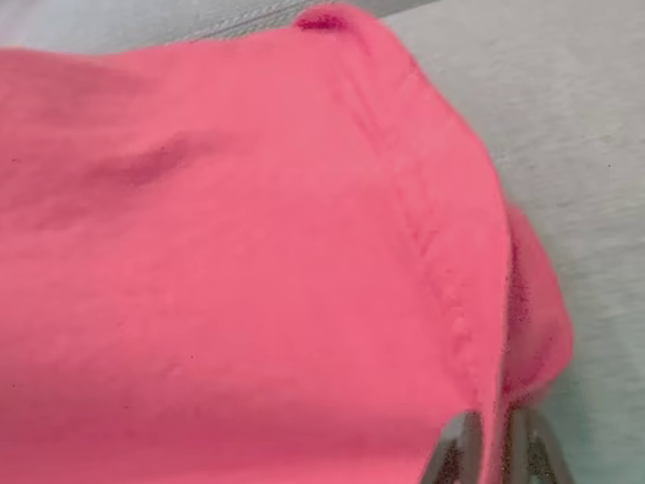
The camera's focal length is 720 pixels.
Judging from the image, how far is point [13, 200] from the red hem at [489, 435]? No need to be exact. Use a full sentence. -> Point [13, 200] and the red hem at [489, 435] sit about 5 in from each other.
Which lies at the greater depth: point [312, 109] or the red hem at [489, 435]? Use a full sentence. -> Between point [312, 109] and the red hem at [489, 435], the more distant from the lens is point [312, 109].
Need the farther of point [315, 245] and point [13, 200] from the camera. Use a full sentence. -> Out of point [315, 245] and point [13, 200], the one further from the camera is point [13, 200].
